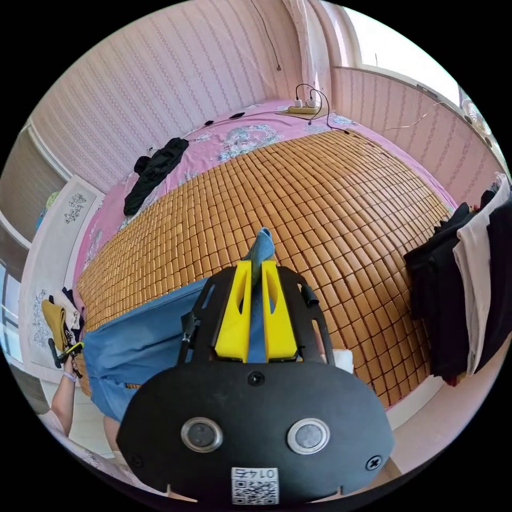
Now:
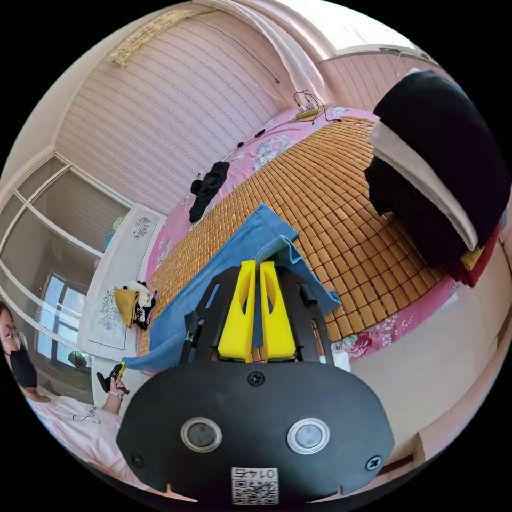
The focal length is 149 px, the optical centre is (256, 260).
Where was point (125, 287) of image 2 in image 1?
[51, 299]
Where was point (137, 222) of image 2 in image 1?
[71, 201]
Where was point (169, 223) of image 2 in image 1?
[105, 205]
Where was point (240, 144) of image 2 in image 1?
[209, 122]
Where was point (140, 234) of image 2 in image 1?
[71, 218]
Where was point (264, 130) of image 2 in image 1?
[242, 114]
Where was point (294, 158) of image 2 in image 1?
[281, 159]
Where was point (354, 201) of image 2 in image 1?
[372, 268]
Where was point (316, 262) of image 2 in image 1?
hidden
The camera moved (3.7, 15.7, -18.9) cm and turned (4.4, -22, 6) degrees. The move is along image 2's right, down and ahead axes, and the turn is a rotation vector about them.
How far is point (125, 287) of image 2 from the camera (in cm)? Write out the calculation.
Same point in image 1: (51, 299)
Lens distortion: too large to triangulate
Depth ≈ 88.5 cm
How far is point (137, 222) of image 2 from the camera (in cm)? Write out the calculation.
Same point in image 1: (71, 201)
Lens distortion: too large to triangulate
Depth ≈ 148.0 cm
